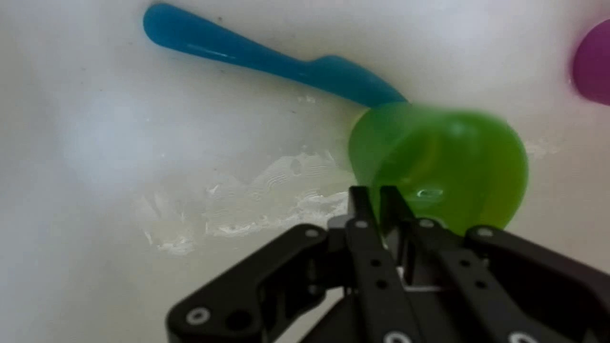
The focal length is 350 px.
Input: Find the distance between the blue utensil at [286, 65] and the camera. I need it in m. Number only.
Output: 0.212
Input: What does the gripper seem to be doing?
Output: It seems to be picking up or putting down a green cup.
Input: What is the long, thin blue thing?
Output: It is a plastic utensil that looks like a knife.
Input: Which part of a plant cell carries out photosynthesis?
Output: Photosynthesis takes place in the chloroplasts.
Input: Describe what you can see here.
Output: A black gripper is at the rim of a green cup lying on a smeared white surface, with a blue plastic utensil beside it and part of a purple object at the right edge.
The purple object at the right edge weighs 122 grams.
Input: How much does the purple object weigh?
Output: The purple object weighs 122 grams.
